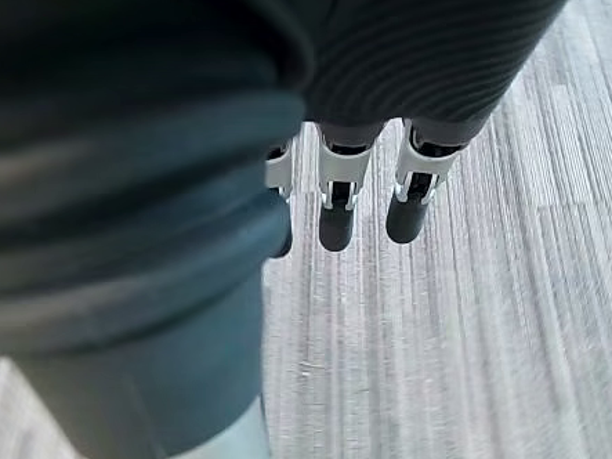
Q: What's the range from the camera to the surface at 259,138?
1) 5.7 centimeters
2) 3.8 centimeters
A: 1
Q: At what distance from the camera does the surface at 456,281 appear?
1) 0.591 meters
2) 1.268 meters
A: 1
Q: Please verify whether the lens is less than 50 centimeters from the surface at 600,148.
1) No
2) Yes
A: 1
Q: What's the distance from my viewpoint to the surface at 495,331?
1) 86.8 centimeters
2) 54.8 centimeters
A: 2
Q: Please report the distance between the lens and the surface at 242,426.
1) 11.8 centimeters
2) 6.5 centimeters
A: 2
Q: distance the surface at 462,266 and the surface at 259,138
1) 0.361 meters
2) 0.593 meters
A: 2
